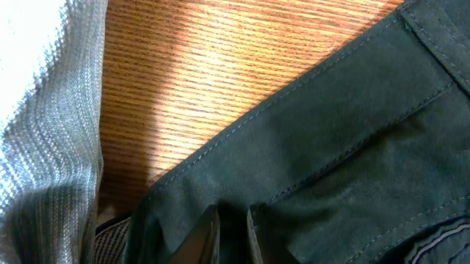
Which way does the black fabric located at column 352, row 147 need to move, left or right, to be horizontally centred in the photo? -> Left
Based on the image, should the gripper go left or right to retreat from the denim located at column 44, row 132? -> Right
